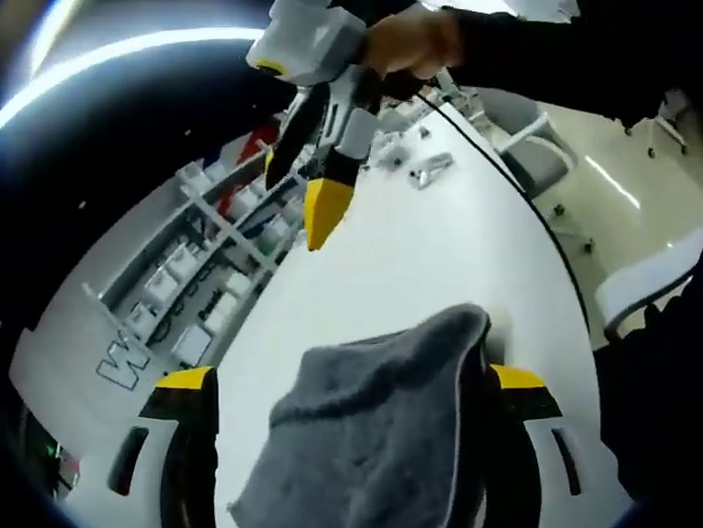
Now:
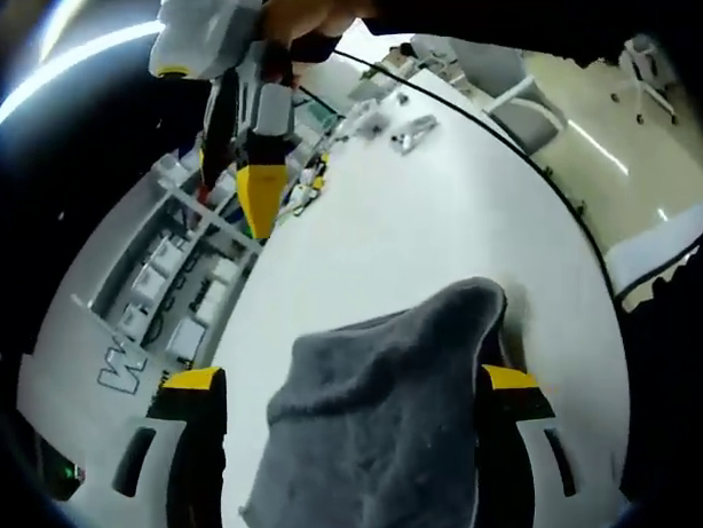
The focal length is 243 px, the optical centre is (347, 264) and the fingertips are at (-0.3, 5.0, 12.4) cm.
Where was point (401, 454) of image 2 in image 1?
[391, 453]
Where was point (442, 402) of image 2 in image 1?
[430, 409]
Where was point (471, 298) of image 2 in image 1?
[459, 321]
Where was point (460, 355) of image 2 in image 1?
[447, 369]
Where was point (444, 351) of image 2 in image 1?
[435, 365]
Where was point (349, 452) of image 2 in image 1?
[344, 451]
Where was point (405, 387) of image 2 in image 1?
[400, 394]
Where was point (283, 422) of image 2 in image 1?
[286, 423]
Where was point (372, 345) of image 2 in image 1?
[375, 358]
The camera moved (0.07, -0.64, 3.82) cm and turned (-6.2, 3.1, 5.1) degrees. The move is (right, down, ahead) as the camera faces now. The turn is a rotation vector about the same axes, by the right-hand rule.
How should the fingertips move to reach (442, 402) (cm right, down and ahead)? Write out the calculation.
Same point in image 1: (430, 409)
Lens distortion: significant, but it mostly cancels in the depth
Without the rotation = (430, 409) rotated by (6.2, -3.1, -5.1) degrees = (422, 367)
Disparity in y = 367 - 402 = -35 px
Pixels from centre = 367 - 264 = 103 px
Depth = (focal length · move down - pixels from centre · move ahead) / disparity = (243 · (-0.64) - 103 · 3.82) / (-35) = (-155.52 - 393.46) / (-35) = -548.98 / (-35) = 15.7 cm
Right of the camera ≈ 7.4 cm
Down from the camera ≈ 10.8 cm
From the fingertips = (right, down, depth) - fingertips = (7.4, 10.8, 15.7) - (-0.3, 5.0, 12.4) = (7.7, 5.8, 3.3) cm
If I closed now, would that point be between the fingertips? no
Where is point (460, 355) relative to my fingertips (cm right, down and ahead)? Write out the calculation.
Same point in image 1: (447, 369)
Lens distortion: significant, but it mostly cancels in the depth
Without the rotation = (447, 369) rotated by (6.2, -3.1, -5.1) degrees = (436, 329)
Disparity in y = 329 - 355 = -26 px
Pixels from centre = 329 - 264 = 65 px
Depth = (focal length · move down - pixels from centre · move ahead) / disparity = (243 · (-0.64) - 65 · 3.82) / (-26) = (-155.52 - 248.3) / (-26) = -403.82 / (-26) = 15.5 cm
Right of the camera ≈ 8.3 cm
Down from the camera ≈ 6.7 cm
From the fingertips = (right, down, depth) - fingertips = (8.3, 6.7, 15.5) - (-0.3, 5.0, 12.4) = (8.6, 1.7, 3.1) cm
If I closed now, would that point be between the fingertips? no
